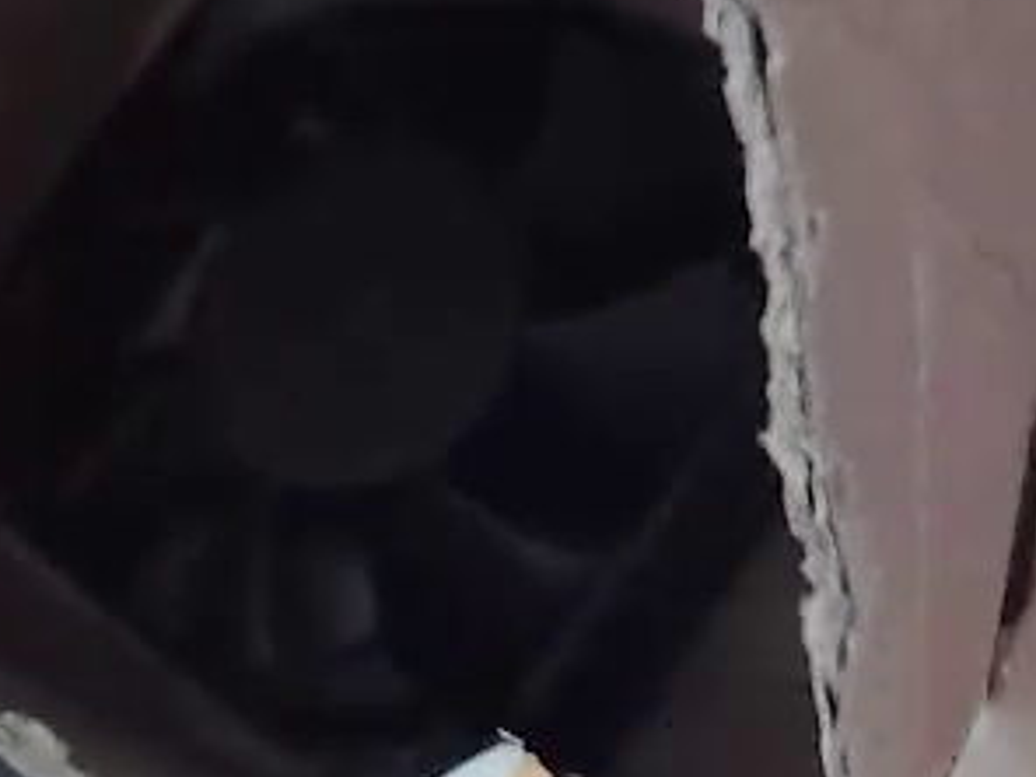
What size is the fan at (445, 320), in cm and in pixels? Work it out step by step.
Physical size: about 10.0 cm
Opposite edges: (214, 683), (634, 25)
Size in the image = sqrt((634 - 214)^2 + (683 - 25)^2) = 781 px
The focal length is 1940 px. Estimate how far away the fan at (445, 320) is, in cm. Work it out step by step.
Depth = focal length * physical size / size in the image = 1940 * 10.0 / 781 = 24.8 cm
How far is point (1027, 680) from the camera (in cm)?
13.3
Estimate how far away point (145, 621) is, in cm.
23.2
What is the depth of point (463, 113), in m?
0.24
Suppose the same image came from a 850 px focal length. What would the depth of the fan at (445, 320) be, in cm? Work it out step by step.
Depth = focal length * physical size / size in the image = 850 * 10.0 / 781 = 10.9 cm
